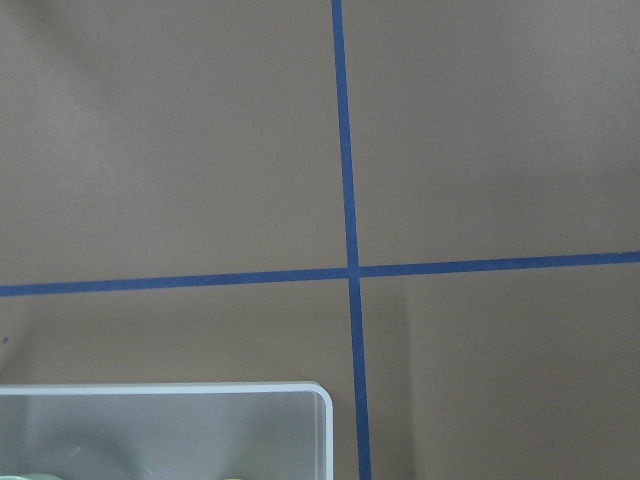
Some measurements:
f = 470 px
Q: I'm wondering how far point (610, 18) is from point (571, 443).
A: 40 cm
B: 28 cm
C: 57 cm
D: 19 cm
A: A
Q: Determine the distance from point (86, 352) to point (336, 407).
A: 23 cm
B: 42 cm
C: 12 cm
A: A
Q: Q: distance between point (452, 313) and point (419, 71)?
A: 112 cm
B: 51 cm
C: 246 cm
D: 23 cm
A: D
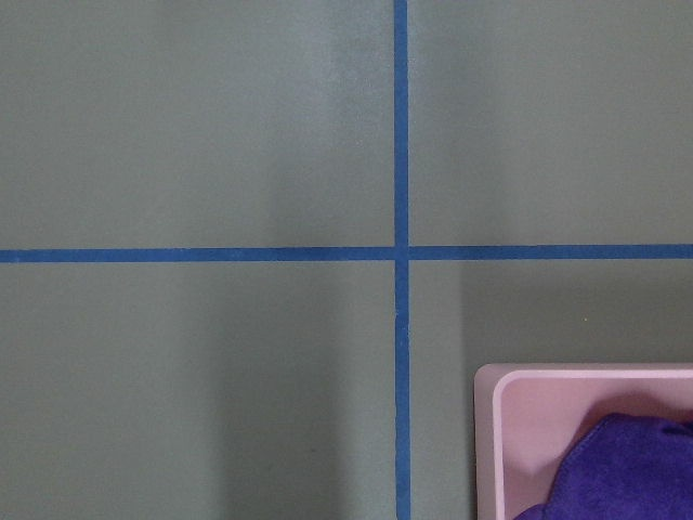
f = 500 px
Q: I'm wondering how far point (530, 447) is from point (34, 350).
A: 67 cm
B: 36 cm
A: B
Q: Determine the distance from point (528, 177) to point (554, 35).
A: 23 cm
B: 2 cm
C: 11 cm
D: 5 cm
A: C
Q: Q: distance between point (452, 59) and point (70, 361)?
A: 325 cm
B: 156 cm
C: 36 cm
D: 75 cm
A: C
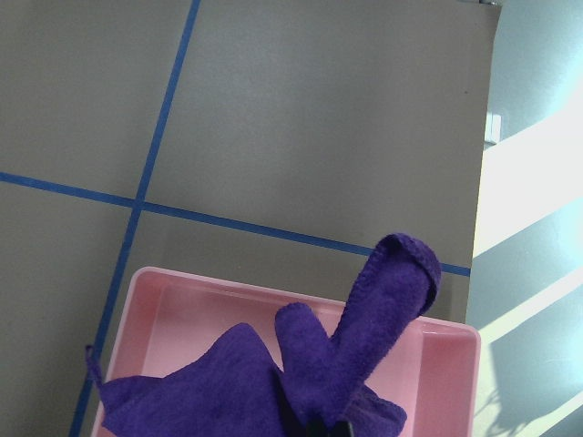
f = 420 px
Q: I'm wondering how far point (540, 384) is from point (168, 107).
A: 270 cm
B: 141 cm
A: B
Q: Determine the distance from point (189, 32) to point (547, 119).
A: 67 cm
B: 31 cm
C: 143 cm
D: 304 cm
A: C
Q: Q: distance between point (478, 199) and point (348, 247)?
A: 26 cm
B: 18 cm
A: B
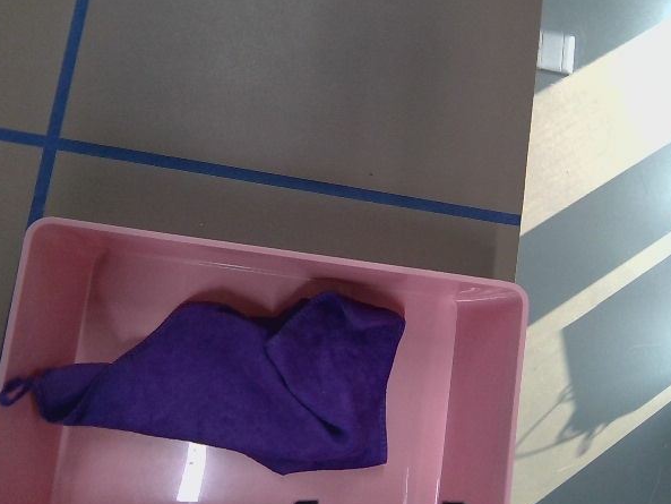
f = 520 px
Q: I'm wondering how far point (1, 437) is from point (49, 36).
A: 60 cm
B: 31 cm
C: 117 cm
A: B
Q: Determine the distance from point (601, 357) to point (588, 304).
A: 8 cm
B: 14 cm
C: 25 cm
A: B
Q: Q: distance between point (341, 124) and point (323, 455)?
A: 27 cm
B: 55 cm
A: A
